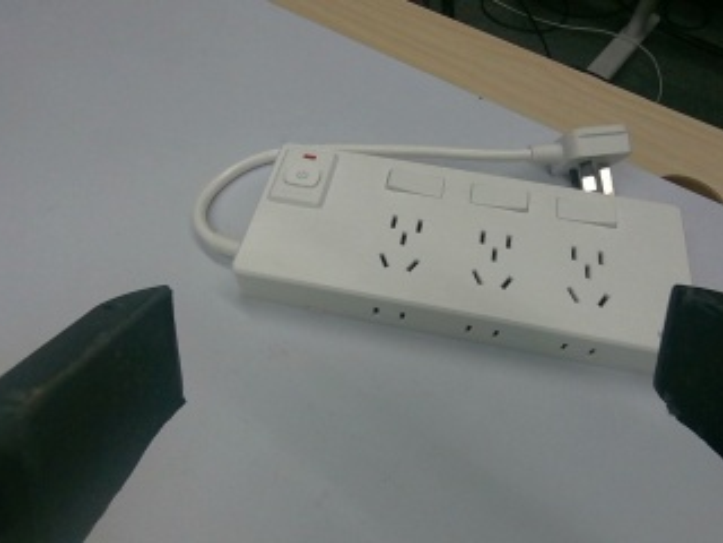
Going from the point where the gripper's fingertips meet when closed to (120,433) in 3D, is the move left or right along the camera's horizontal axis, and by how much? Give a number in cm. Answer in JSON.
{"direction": "left", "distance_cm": 4.6}

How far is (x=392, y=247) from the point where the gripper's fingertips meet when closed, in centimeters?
12.5

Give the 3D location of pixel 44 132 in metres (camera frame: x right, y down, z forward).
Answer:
(-0.202, -0.089, 0.314)

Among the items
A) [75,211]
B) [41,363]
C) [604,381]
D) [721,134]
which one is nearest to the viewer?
[41,363]

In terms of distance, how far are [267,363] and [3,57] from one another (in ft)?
1.026

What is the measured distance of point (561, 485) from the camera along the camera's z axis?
7.98 inches

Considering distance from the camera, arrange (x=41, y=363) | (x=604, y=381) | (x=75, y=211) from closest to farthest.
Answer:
(x=41, y=363) < (x=604, y=381) < (x=75, y=211)

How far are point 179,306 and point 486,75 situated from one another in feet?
0.928

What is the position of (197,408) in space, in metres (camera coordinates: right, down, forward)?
(-0.073, 0.061, 0.221)

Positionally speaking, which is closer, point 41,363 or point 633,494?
point 41,363

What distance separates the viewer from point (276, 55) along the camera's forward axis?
355mm

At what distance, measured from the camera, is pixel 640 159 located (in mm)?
331

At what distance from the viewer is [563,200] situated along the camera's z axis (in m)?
0.251

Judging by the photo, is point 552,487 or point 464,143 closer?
point 552,487

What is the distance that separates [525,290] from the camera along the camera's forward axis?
22.3cm

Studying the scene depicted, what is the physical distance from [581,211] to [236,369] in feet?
0.614

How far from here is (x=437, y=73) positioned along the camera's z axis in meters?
0.376

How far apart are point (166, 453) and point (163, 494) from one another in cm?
1.6

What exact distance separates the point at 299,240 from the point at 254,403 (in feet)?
0.257

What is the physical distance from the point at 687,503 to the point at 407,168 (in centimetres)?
19.7

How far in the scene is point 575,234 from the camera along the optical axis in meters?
0.240

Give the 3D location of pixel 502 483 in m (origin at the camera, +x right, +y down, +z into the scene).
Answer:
(0.059, 0.088, 0.204)

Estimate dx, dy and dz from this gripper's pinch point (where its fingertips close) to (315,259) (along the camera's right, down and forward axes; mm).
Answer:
(-33, -12, 121)

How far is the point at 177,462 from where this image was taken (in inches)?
8.21

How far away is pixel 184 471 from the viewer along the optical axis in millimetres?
207

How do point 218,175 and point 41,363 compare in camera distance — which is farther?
point 218,175

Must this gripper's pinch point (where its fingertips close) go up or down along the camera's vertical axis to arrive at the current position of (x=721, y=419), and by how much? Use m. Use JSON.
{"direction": "down", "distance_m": 0.017}
